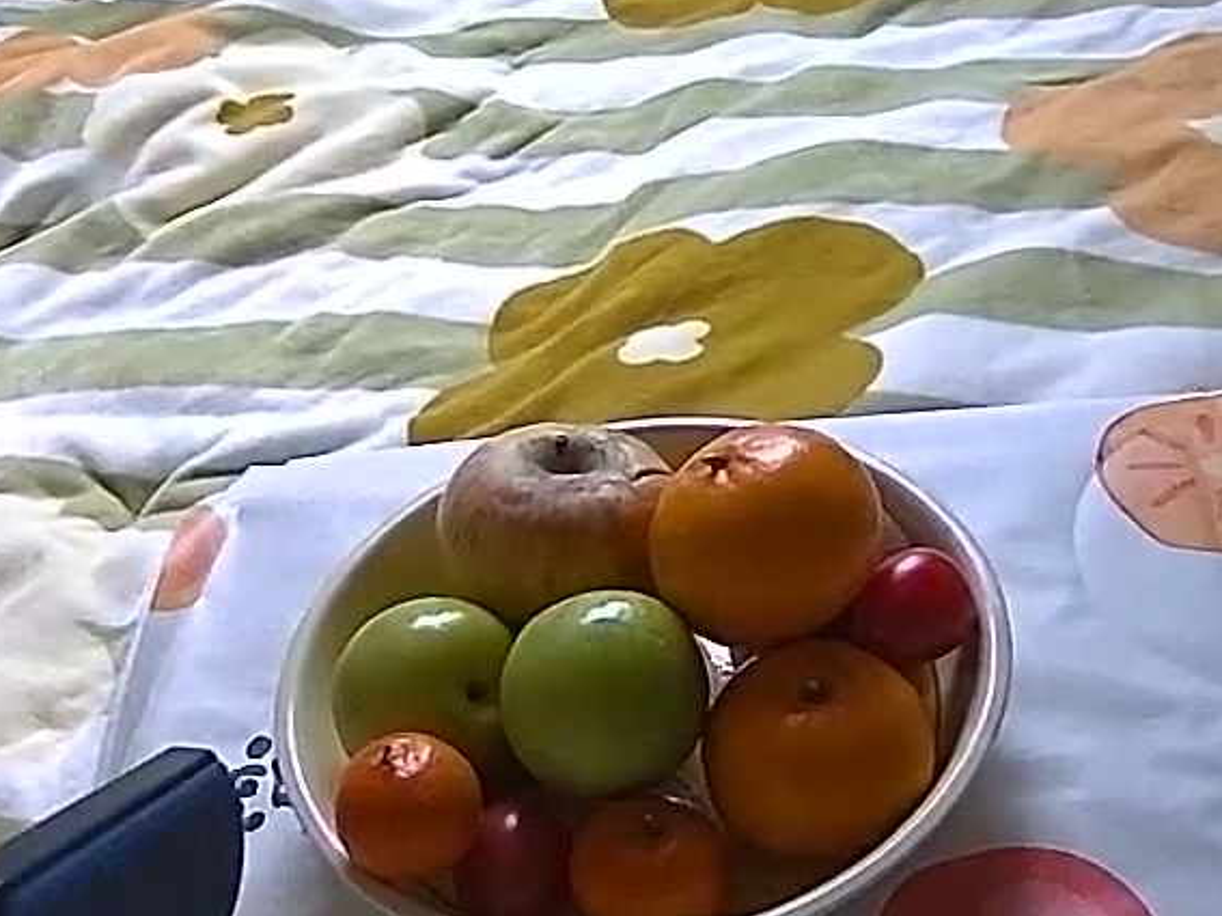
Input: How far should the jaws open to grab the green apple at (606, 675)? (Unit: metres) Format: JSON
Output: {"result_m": 0.051}
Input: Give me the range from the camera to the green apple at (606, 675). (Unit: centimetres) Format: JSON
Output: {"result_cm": 38.8}
